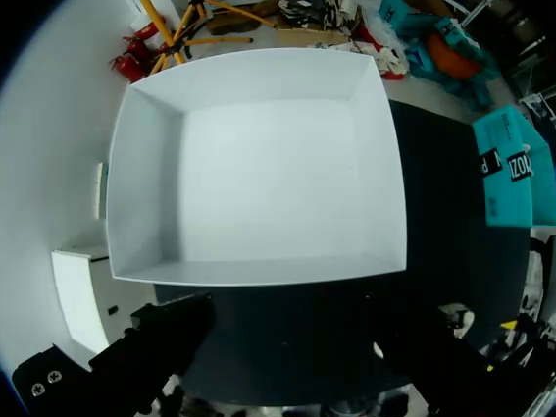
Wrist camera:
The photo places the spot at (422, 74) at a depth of 116 centimeters.
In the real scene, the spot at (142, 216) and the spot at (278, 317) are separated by 30 centimeters, point to point.
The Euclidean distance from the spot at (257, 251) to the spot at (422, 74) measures 193 centimeters.
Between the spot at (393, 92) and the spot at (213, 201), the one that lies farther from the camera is the spot at (393, 92).
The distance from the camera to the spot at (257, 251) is 34 centimeters.
